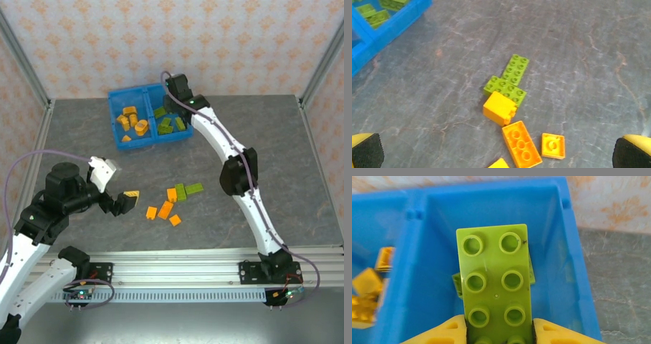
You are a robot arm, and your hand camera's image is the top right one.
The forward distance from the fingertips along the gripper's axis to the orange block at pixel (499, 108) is 219 millimetres.
